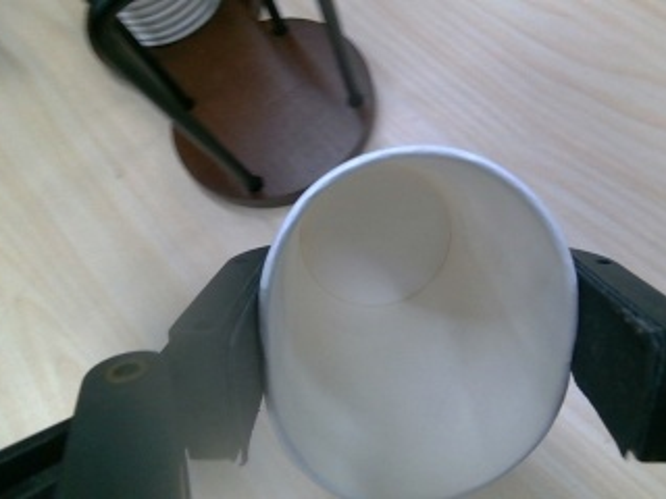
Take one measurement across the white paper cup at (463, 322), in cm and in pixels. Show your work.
Actual size ≈ 5.9 cm
Opposite edges: (261, 322), (575, 322)
Apparent size = 575 - 261 = 314 px
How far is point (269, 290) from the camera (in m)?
0.079
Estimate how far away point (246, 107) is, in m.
0.230
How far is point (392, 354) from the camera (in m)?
0.129
